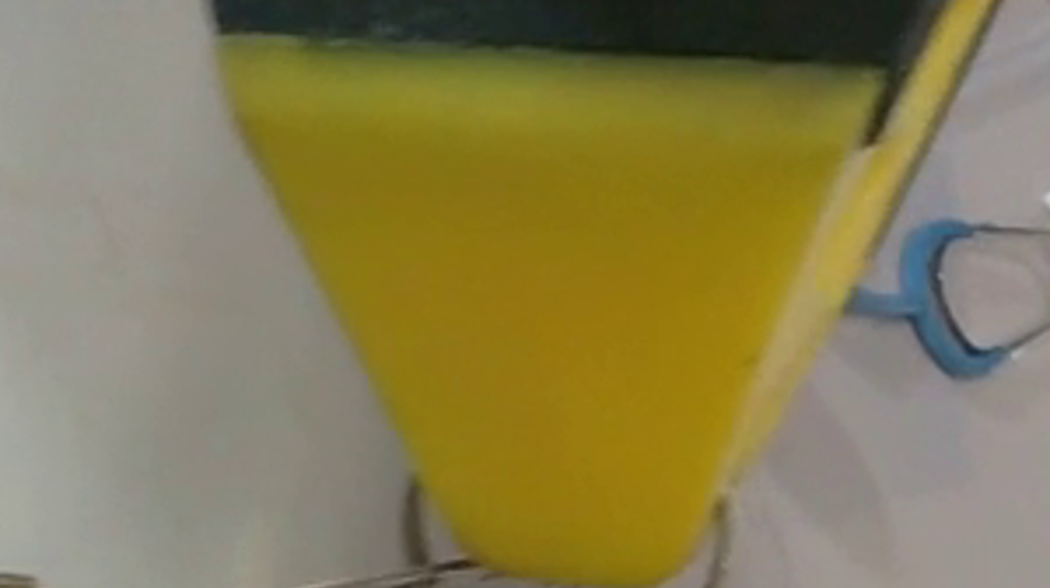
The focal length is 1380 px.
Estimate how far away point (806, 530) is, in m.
0.456
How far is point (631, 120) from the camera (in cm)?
6.8
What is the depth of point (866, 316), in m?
0.523
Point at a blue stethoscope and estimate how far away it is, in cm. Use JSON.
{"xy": [915, 302], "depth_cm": 54.5}
